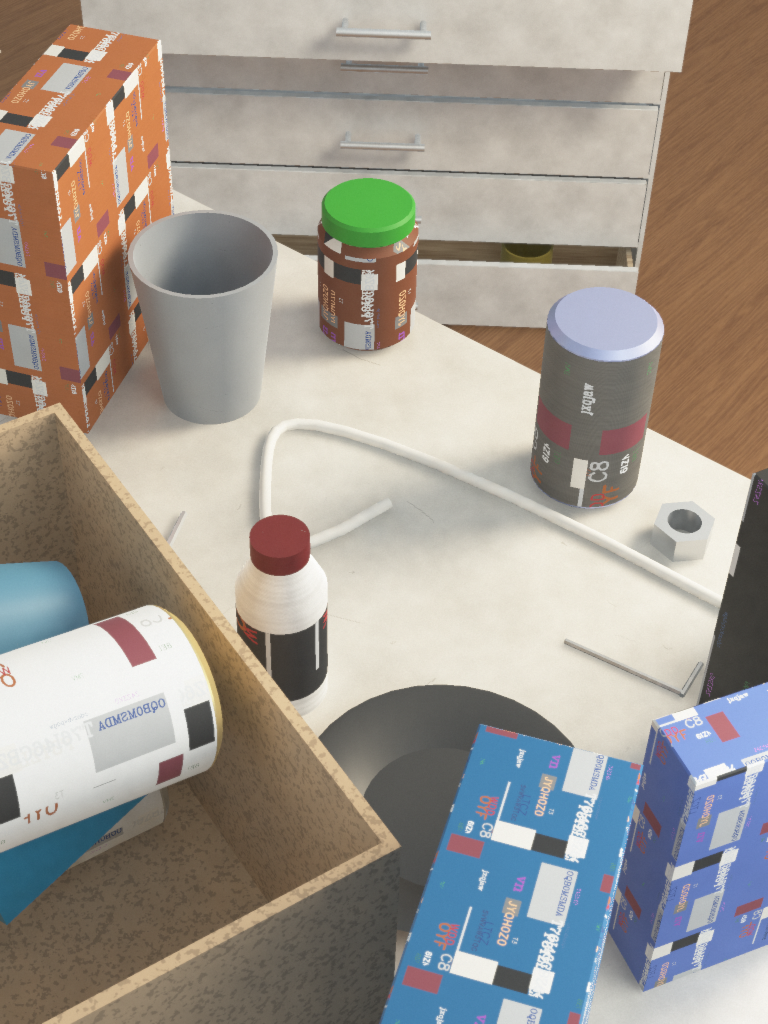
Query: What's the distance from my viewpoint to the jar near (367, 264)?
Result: 1054mm.
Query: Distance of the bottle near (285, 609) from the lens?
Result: Somewhere near 831mm.
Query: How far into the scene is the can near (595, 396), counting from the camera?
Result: About 941mm.
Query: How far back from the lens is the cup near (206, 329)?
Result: 989mm from the camera.
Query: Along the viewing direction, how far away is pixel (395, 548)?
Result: I'd estimate 981mm.
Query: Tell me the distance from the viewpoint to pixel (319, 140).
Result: I'd estimate 2358mm.
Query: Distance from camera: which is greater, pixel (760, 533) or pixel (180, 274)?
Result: Pixel (180, 274), I'd say.
